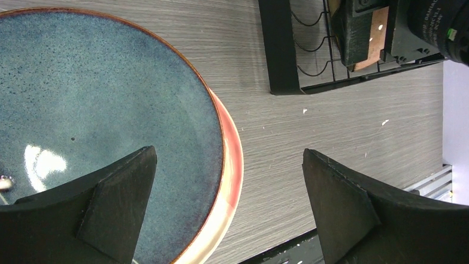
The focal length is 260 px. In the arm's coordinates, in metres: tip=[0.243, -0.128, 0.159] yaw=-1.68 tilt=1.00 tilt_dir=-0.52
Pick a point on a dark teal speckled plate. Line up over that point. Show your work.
Dark teal speckled plate: pixel (92, 93)
Going straight down, the gripper lands at: (175, 143)
Gap right in the picture ≈ -0.063 m
Gap up in the picture ≈ 0.039 m
Picture right, in the arm's axes = (cos(yaw), sin(yaw)) = (cos(-1.68), sin(-1.68)) = (-0.109, -0.994)
Picture up, in the arm's axes = (-sin(yaw), cos(yaw)) = (0.994, -0.109)
Move = gap right · picture right + gap up · picture up = -0.063 · (-0.109, -0.994) + 0.039 · (0.994, -0.109) = (0.046, 0.058) m
Target = tip + move = (0.243, -0.128) + (0.046, 0.058) = (0.289, -0.070) m
Length of the move = √(0.046² + 0.058²) = 0.074 m
Already lined up (within 0.02 m)? 0.074 ≥ 0.02, so no
